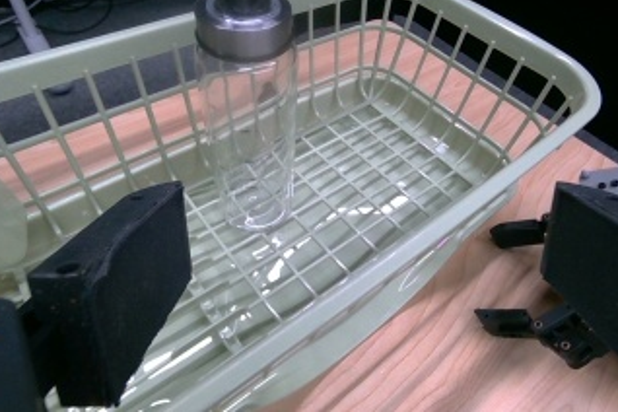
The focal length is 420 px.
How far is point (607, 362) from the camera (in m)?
0.31
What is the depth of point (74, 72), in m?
0.26
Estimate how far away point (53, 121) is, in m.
0.27
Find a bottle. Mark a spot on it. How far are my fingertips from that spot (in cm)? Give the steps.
Where the fingertips would meet: at (358, 207), depth ~ 11.4 cm
Bottle: at (245, 51), depth ~ 21.0 cm
Ahead = object depth - fingertip depth = 21.0 - 11.4 = 9.6 cm
Right of the fingertips ~ -4.8 cm
Down from the fingertips ~ -7.1 cm
Total distance = sqrt(ahead**2 + right**2 + down**2) = sqrt(9.6**2 + (-4.8)**2 + (-7.1)**2) = 12.9 cm
